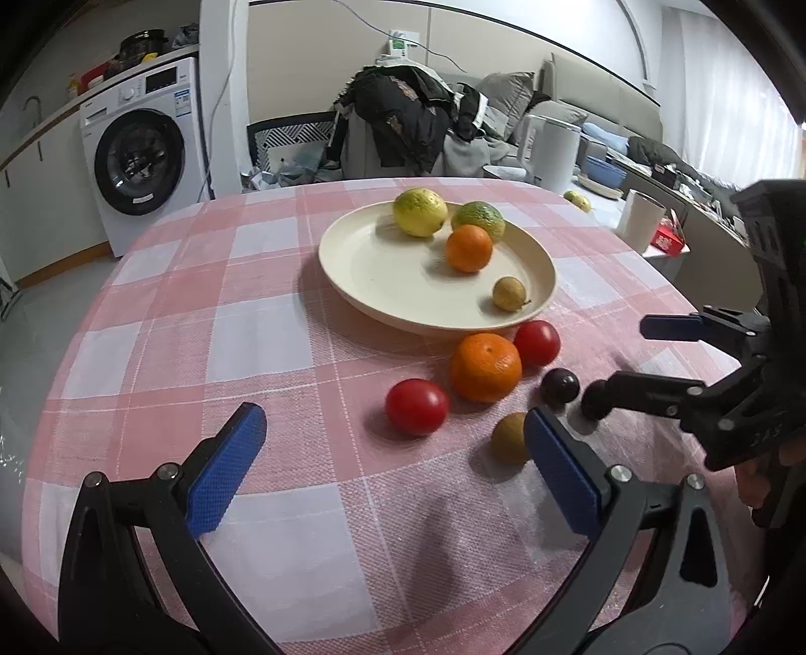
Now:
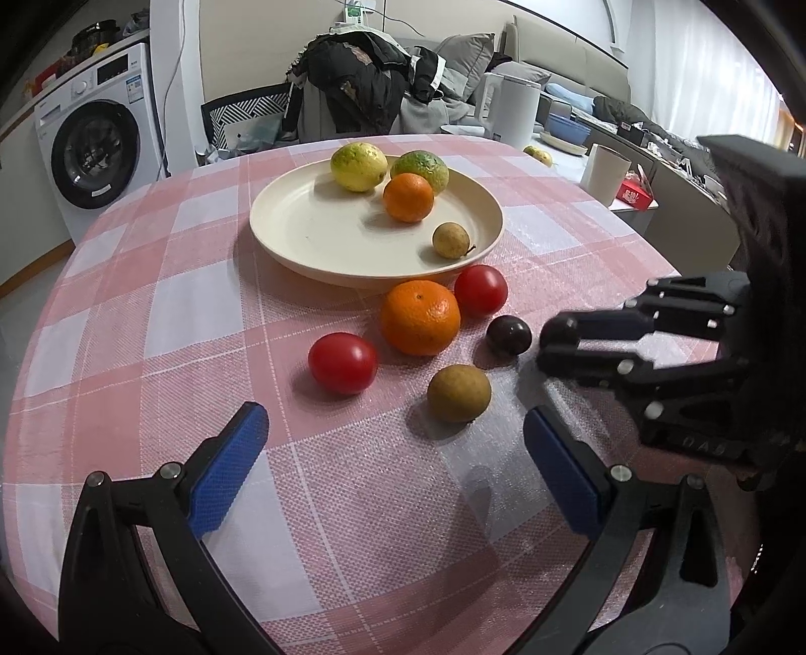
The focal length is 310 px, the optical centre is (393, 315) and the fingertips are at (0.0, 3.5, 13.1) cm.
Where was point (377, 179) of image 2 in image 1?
[437, 226]
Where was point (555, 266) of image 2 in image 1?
[599, 319]
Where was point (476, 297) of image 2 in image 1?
[534, 350]
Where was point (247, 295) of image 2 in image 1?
[315, 332]
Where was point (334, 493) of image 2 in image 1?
[403, 524]
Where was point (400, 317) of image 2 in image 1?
[471, 367]
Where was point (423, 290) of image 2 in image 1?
[491, 343]
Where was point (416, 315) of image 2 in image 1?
[486, 367]
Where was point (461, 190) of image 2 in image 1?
[514, 242]
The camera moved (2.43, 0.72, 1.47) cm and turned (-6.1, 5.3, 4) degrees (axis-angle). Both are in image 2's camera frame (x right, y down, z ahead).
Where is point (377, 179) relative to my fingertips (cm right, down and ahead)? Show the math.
In image 1: (437, 226)
Lens distortion: too large to triangulate
Depth by eye ≈ 26.2 cm
Right of the camera ≈ -1.5 cm
Down from the camera ≈ -12.3 cm
Offset = (right, down, depth) - fingertips = (-1.5, -12.3, 26.2) - (0.0, 3.5, 13.1) = (-1.5, -15.8, 13.1) cm
Is that point where the fingertips would close? no
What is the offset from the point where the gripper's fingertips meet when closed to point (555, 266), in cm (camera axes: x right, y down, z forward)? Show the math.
In image 1: (599, 319)
Lens distortion: too large to triangulate
Depth by eye ≈ 22.9 cm
Right of the camera ≈ 13.4 cm
Down from the camera ≈ -4.0 cm
Offset = (right, down, depth) - fingertips = (13.4, -4.0, 22.9) - (0.0, 3.5, 13.1) = (13.4, -7.5, 9.8) cm
Is that point where the fingertips would close? no
